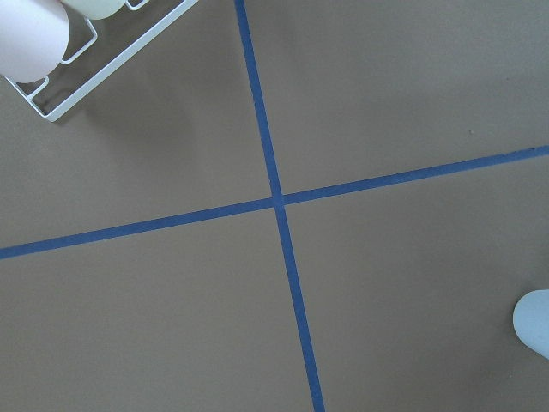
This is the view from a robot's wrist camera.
Estimate the camera's range to point (13, 187).
a: 831 millimeters
b: 387 millimeters
c: 1785 millimeters
d: 180 millimeters
b
Along the viewing direction, how far away is point (82, 364)?
a: 250 millimeters
b: 373 millimeters
b
Depth estimate for point (529, 67), please.
a: 414 millimeters
b: 965 millimeters
c: 632 millimeters
a
What is the distance between the camera and point (269, 248)?
a: 168 millimeters
b: 388 millimeters
c: 111 millimeters
d: 255 millimeters
b
Please report the distance between the lens and point (143, 291).
a: 381 millimeters
b: 748 millimeters
c: 99 millimeters
d: 194 millimeters
a
Looking at this photo, what's the depth of point (139, 287)?
a: 173 millimeters
b: 257 millimeters
c: 381 millimeters
d: 566 millimeters
c
What is the distance between the camera and point (316, 128)?
a: 678 millimeters
b: 401 millimeters
b
